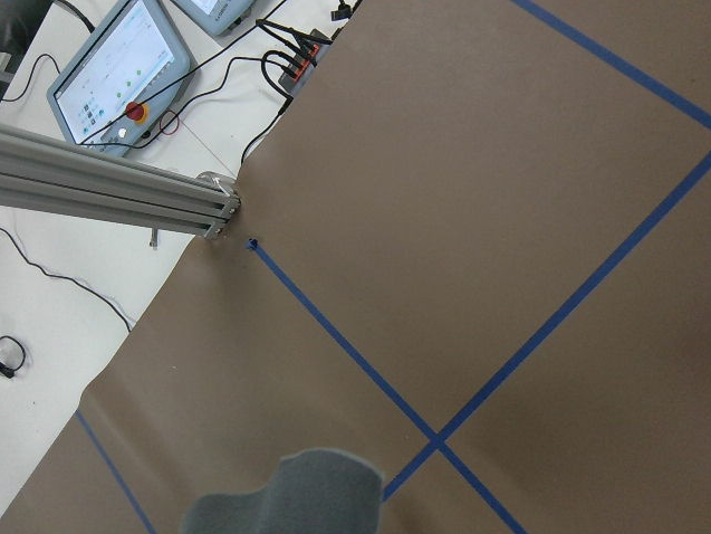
1. Depth to point (x=572, y=91), please. Measure in centimetres. Answer in a sentence.
It's roughly 50.2 centimetres from the lens.
2. camera to point (x=436, y=230) distance pls
Measure in centimetres. Answer in a sentence.
I'd estimate 55.5 centimetres.
3. What's the depth to point (x=415, y=304)? Measure in centimetres. Tell me briefly.
Approximately 56.1 centimetres.
4. Quick one: depth of point (x=561, y=374)? Measure in centimetres. Answer in a sentence.
I'd say 49.4 centimetres.
